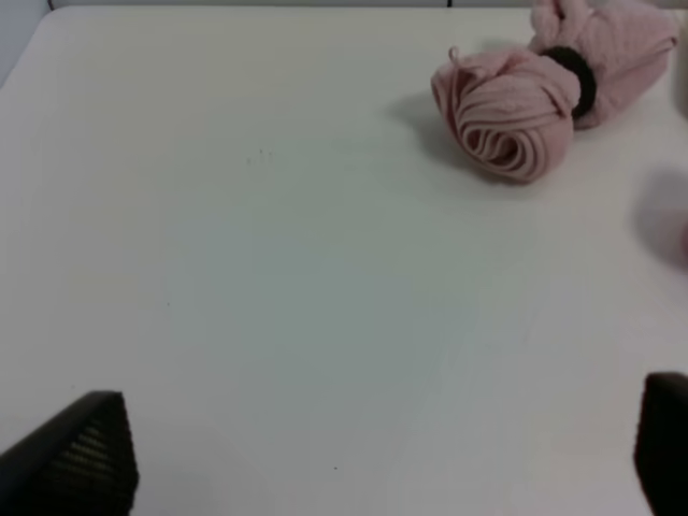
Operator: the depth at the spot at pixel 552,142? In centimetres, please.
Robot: It's roughly 45.5 cm from the lens.
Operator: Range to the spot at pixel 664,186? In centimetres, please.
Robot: Maybe 51.0 cm.
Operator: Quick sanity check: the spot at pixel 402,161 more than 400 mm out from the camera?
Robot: Yep
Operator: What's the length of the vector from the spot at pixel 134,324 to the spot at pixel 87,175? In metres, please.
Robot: 0.151 m
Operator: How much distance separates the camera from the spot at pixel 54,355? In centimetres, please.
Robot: Approximately 40.9 cm.
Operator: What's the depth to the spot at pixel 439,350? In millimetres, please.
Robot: Roughly 414 mm.
